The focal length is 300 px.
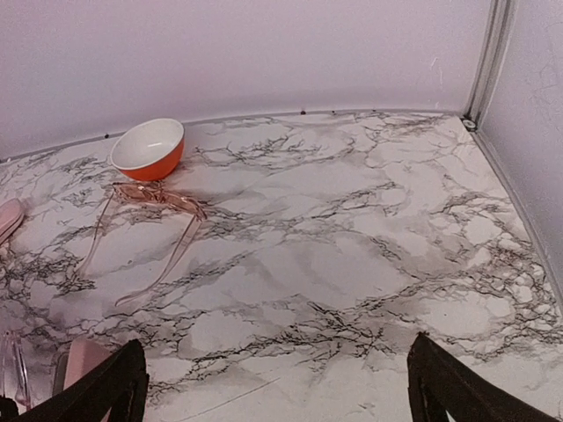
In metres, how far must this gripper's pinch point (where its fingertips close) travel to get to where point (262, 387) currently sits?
0.181

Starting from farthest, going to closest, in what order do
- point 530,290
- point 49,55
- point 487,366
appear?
point 49,55
point 530,290
point 487,366

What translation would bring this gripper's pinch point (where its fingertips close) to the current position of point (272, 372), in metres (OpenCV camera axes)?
(-0.003, 0.096, 0.154)

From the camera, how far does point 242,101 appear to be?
528 mm

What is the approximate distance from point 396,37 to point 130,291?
21.09 inches

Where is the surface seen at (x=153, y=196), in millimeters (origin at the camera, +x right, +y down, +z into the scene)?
(-171, -17, 408)

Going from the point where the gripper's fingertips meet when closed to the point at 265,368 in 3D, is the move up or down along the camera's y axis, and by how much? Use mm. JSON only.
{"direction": "down", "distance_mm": 94}

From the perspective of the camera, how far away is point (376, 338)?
25.7 centimetres

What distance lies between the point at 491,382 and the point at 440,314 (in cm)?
9.2

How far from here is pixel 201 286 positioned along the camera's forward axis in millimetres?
313

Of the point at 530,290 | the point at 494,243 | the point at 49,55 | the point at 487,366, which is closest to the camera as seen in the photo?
the point at 487,366

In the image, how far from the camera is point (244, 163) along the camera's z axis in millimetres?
433

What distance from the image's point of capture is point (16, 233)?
396 mm

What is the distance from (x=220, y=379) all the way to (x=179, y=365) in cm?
4.4

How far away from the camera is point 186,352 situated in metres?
0.265

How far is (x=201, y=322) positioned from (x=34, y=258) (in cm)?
30.0

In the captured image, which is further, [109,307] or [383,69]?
[383,69]

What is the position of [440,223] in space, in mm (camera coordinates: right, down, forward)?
(202, 18, 332)

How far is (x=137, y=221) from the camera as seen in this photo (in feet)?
1.257

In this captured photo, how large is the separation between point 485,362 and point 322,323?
0.566ft

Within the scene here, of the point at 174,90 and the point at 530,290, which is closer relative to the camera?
the point at 530,290

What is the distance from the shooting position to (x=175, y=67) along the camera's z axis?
0.475m

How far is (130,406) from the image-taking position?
0.078 meters

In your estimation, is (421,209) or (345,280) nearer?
(345,280)

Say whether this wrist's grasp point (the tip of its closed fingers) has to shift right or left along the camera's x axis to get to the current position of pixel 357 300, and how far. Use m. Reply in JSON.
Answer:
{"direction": "right", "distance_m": 0.082}

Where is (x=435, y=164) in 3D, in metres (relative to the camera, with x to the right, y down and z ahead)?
(0.234, -0.064, 0.397)

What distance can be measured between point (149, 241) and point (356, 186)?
0.273 meters
